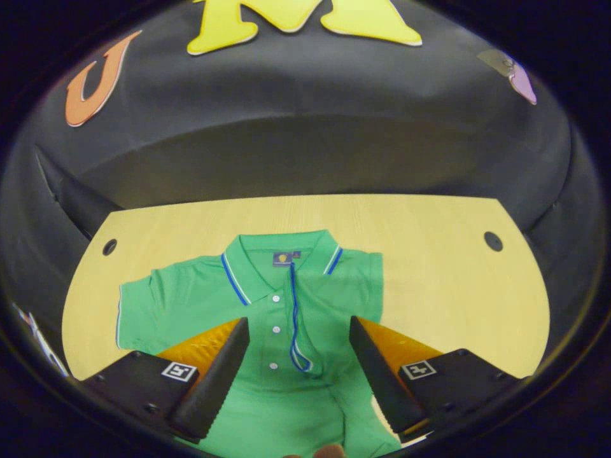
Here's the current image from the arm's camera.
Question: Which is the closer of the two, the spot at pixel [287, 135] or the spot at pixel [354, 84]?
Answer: The spot at pixel [354, 84].

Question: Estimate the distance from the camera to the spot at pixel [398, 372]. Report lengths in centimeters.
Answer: Roughly 6.4 cm.

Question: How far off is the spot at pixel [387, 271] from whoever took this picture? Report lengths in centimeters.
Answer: Roughly 27.1 cm.

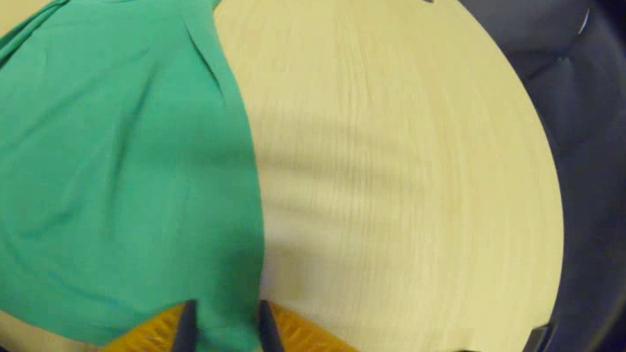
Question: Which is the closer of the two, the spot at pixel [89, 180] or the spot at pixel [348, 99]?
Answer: The spot at pixel [89, 180].

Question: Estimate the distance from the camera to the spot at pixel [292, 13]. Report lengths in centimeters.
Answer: Roughly 25.0 cm.

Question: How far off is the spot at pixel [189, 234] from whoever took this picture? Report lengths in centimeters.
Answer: Roughly 13.8 cm.

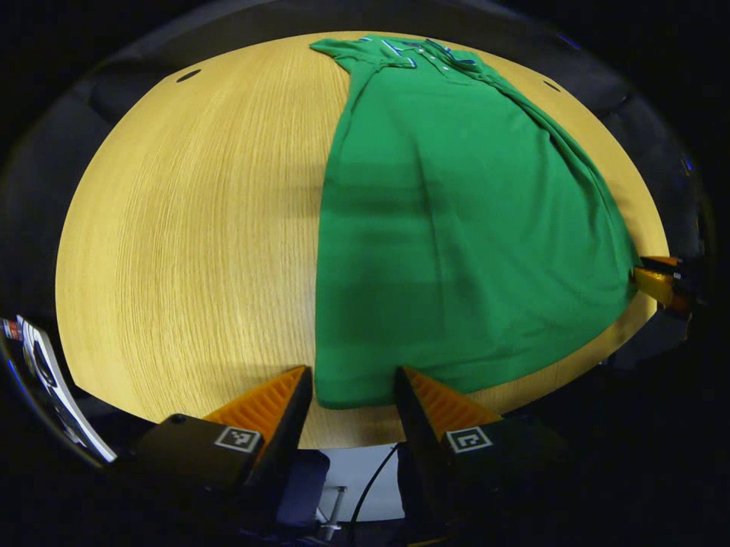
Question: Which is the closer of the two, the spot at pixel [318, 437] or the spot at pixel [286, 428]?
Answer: The spot at pixel [286, 428].

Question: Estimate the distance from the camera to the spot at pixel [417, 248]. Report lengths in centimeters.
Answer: Roughly 14.1 cm.

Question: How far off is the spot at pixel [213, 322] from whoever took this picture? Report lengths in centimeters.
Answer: Roughly 12.4 cm.

